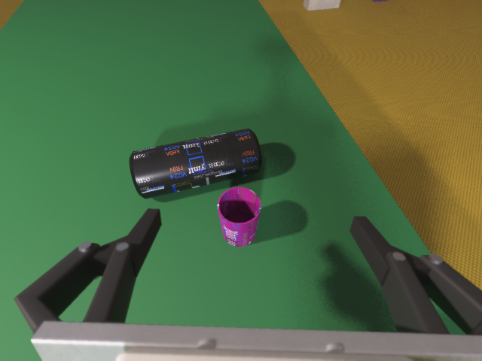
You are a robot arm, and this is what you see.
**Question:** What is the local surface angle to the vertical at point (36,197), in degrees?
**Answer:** 90 deg

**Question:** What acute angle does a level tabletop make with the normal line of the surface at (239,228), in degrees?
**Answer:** 2 deg

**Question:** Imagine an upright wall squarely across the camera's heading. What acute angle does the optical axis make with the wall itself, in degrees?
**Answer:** 37 deg

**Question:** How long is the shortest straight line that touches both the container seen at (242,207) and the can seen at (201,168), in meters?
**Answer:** 0.035 meters

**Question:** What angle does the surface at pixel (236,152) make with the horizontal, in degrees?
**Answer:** 37 deg

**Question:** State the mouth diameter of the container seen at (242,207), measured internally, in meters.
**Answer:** 0.035 meters

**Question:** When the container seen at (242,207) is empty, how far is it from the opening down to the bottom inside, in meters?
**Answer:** 0.046 meters

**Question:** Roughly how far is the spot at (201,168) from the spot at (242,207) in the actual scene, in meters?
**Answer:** 0.058 meters

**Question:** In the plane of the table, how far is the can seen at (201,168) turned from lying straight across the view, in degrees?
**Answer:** 16 deg

